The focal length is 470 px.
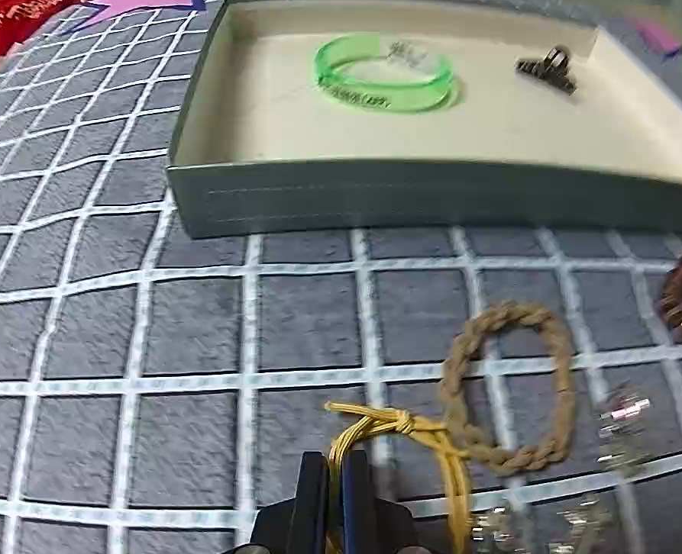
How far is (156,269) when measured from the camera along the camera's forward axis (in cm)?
16.2

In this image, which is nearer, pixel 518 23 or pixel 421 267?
pixel 421 267

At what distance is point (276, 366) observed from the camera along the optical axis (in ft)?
0.456

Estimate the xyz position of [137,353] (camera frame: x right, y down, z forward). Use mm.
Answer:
(-66, 23, 141)

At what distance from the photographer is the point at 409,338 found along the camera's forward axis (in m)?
0.147

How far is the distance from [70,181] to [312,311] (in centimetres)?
14.3

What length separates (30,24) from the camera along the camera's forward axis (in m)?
0.724

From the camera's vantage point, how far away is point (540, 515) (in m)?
0.111

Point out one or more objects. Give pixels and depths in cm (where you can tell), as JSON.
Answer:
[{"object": "dark hair clip", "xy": [549, 71], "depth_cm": 26.3}, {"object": "tray", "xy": [454, 197], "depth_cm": 16.2}, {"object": "braided rope bracelet", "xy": [511, 388]}, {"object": "yellow cord bracelet", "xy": [412, 433]}, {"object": "green bangle", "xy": [385, 71]}]

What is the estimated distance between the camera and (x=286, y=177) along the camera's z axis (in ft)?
0.491

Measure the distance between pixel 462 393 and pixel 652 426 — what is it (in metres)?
0.070

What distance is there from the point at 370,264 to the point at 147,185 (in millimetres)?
106

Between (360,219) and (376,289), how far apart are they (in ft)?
0.090

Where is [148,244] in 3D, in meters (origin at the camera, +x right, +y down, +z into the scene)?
(-0.073, -0.014, 0.170)

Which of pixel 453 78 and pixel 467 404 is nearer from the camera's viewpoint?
pixel 467 404

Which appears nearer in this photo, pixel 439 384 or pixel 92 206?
pixel 439 384

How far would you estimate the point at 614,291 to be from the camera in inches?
6.41

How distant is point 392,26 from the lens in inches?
11.81
